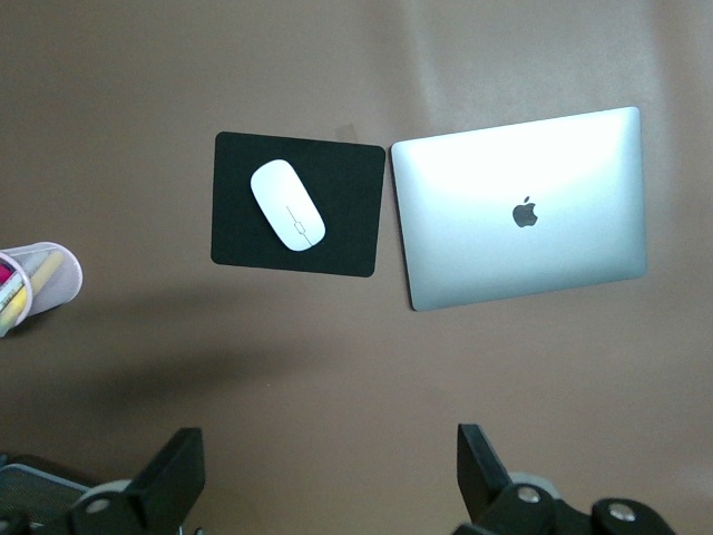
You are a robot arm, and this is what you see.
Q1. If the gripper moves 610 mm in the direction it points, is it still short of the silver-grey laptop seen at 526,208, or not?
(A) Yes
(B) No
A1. B

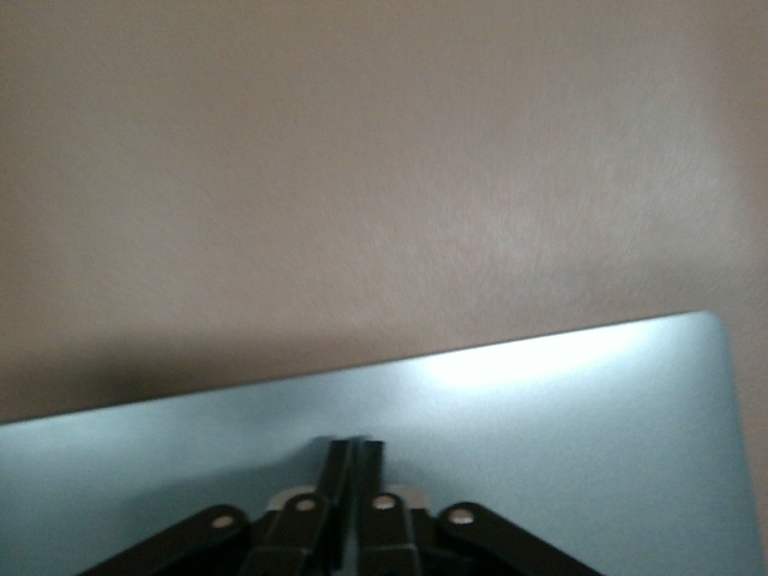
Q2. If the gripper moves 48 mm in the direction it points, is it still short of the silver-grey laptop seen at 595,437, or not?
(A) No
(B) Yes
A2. A

